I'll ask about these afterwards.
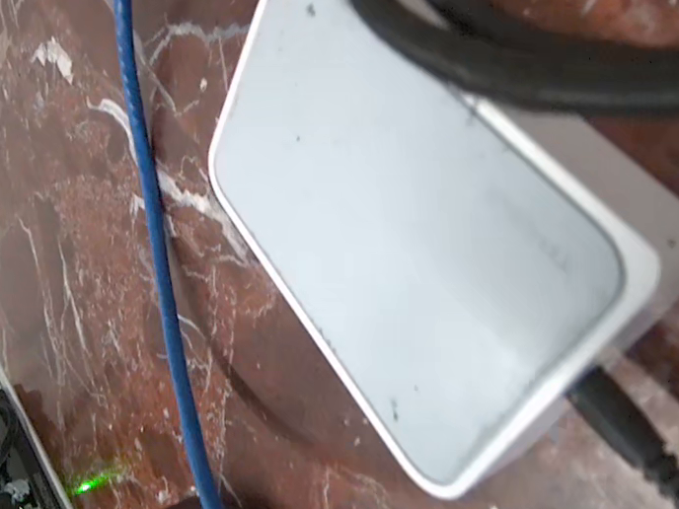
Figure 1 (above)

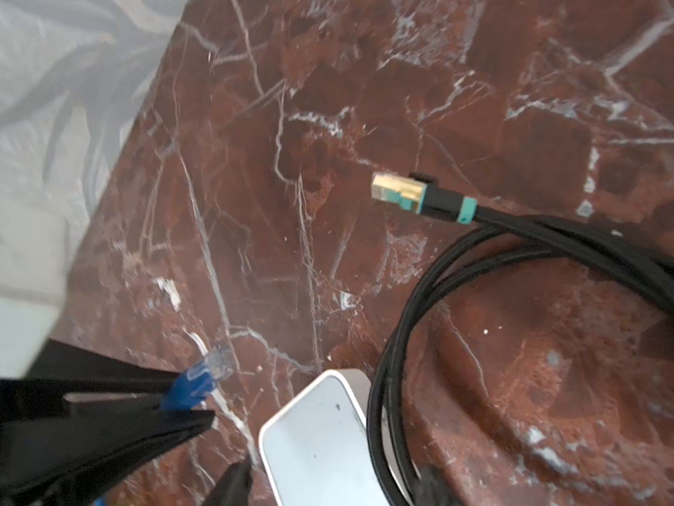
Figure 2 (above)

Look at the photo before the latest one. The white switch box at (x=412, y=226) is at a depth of 14 cm.
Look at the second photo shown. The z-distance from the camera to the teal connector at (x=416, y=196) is 15 cm.
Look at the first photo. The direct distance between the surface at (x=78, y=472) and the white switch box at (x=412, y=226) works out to 31 cm.
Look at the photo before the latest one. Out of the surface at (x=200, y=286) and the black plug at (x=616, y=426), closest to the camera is the black plug at (x=616, y=426).
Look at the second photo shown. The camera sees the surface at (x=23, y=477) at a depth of 11 cm.
